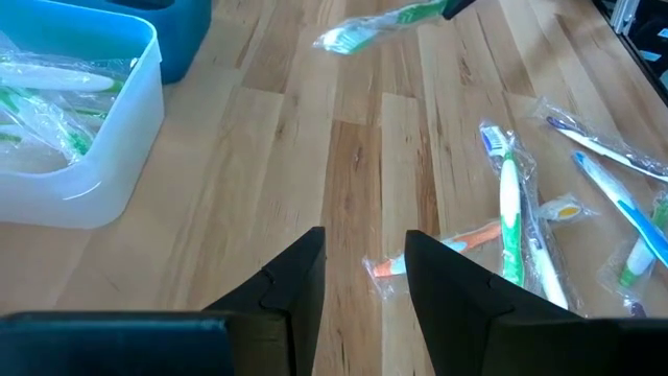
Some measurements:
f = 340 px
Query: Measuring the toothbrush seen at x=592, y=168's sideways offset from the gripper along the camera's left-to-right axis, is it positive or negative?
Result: positive
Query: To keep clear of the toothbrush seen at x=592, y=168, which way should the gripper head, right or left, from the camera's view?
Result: left
